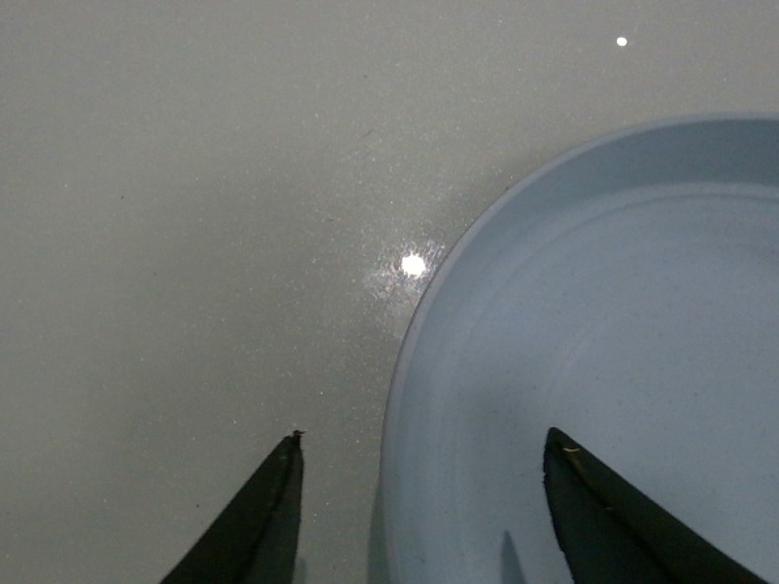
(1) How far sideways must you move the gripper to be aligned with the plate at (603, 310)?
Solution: right by 2.3 inches
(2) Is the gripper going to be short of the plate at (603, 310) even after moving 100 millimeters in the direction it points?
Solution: no
